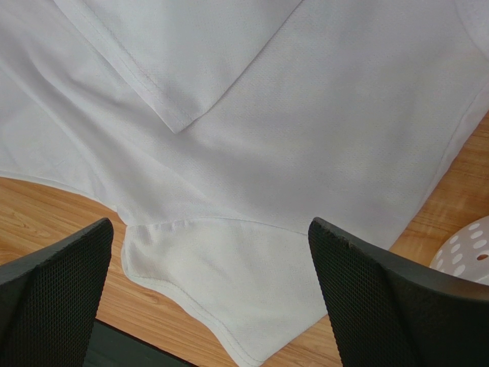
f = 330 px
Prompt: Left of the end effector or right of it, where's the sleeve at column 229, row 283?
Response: Hmm, right.

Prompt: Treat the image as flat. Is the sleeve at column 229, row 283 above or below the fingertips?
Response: In the image, the sleeve at column 229, row 283 is below the fingertips.

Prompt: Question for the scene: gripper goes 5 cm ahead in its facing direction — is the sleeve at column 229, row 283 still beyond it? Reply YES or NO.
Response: NO

